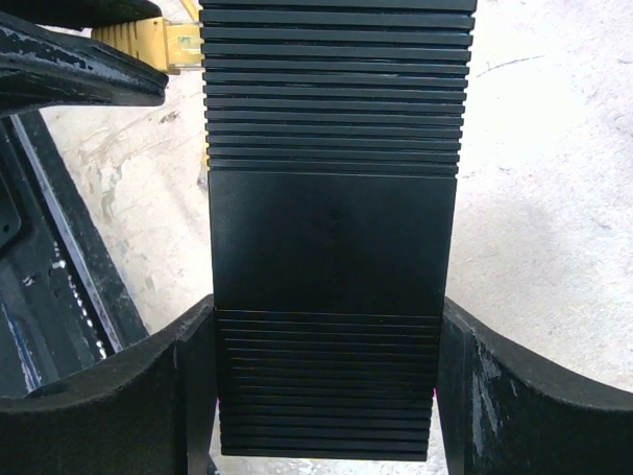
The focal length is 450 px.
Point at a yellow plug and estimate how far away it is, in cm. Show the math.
Location: (163, 42)
Opposite edges: (92, 32), (200, 51)
Span in pixels = √((200 - 92)² + (51 - 32)²) = 110 px
True span ≈ 2.8 cm
Depth = focal length · true span / span in pixels = 450 · 2.8 / 110 = 11.5 cm
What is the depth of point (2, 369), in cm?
33.1
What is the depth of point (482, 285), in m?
0.24
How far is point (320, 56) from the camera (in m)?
0.11
